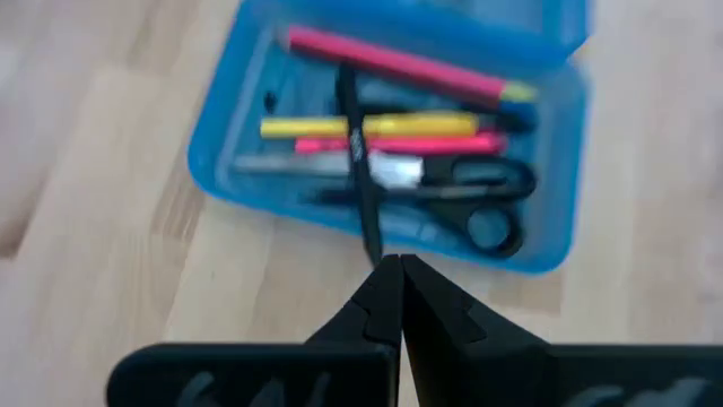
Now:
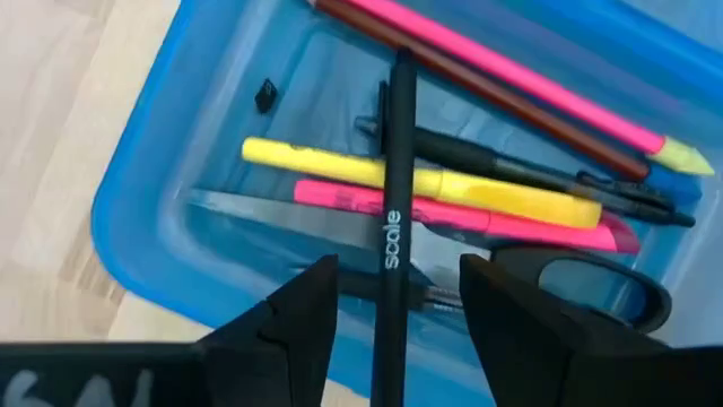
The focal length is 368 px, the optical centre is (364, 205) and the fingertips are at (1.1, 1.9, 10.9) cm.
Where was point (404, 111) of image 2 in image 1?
[350, 89]
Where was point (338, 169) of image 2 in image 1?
[319, 128]
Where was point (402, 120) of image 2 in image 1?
[350, 93]
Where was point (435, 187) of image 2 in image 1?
[377, 126]
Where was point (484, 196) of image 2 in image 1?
[406, 126]
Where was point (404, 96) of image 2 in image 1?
[348, 81]
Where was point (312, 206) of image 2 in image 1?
[307, 152]
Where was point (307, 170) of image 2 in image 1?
[301, 133]
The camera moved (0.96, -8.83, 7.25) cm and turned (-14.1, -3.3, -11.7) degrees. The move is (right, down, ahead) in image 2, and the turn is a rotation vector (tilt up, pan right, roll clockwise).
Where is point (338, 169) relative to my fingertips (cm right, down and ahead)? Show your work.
Match in image 1: (319, 128)
Lens distortion: small
Corrected for the turn = (319, 128) rotated by (14.1, 3.3, 11.7) degrees = (365, 21)
Shift in y = 21 - 169 = -148 px
Pixels from centre = 21 - 205 = -184 px
Depth = (focal length * move down - pixels from centre * move ahead) / shift = (368 * (-8.83) - (-184) * 7.25) / (-148) = (-3249.44 - (-1334)) / (-148) = -1915.44 / (-148) = 12.9 cm
Right of the camera = (x - centre x) * depth / focal length = (338 - 364) * 12.9 / 368 = -0.9 cm
Down from the camera = (y - centre y) * depth / focal length = (169 - 205) * 12.9 / 368 = -1.3 cm
Offset = (right, down, depth) - fingertips = (-0.9, -1.3, 12.9) - (1.1, 1.9, 10.9) = (-2.0, -3.2, 2.0) cm
Between the fingers? no
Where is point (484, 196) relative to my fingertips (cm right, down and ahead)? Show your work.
Match in image 1: (406, 126)
Lens distortion: small
Corrected for the turn = (406, 126) rotated by (14.1, 3.3, 11.7) degrees = (459, 37)
Shift in y = 37 - 196 = -159 px
Pixels from centre = 37 - 205 = -168 px
Depth = (focal length * move down - pixels from centre * move ahead) / shift = (368 * (-8.83) - (-168) * 7.25) / (-159) = (-3249.44 - (-1218)) / (-159) = -2031.44 / (-159) = 12.8 cm
Right of the camera = (x - centre x) * depth / focal length = (484 - 364) * 12.8 / 368 = 4.2 cm
Down from the camera = (y - centre y) * depth / focal length = (196 - 205) * 12.8 / 368 = -0.3 cm
Offset = (right, down, depth) - fingertips = (4.2, -0.3, 12.8) - (1.1, 1.9, 10.9) = (3.1, -2.2, 1.9) cm
Between the fingers? no
